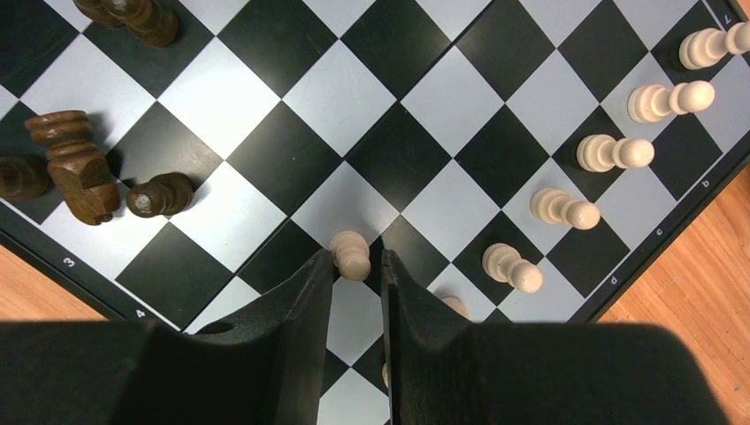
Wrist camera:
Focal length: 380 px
> Going 2 cm along the direction the fingers point: short of the board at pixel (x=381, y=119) still? Yes or no?
yes
> In 3D, how far are the fingertips from the cream turned-wood pawn at pixel (x=350, y=250) in centimeters?
approx. 0.8 cm
> How far left or right of the fingertips is the board in centimeters?
right 1.0 cm
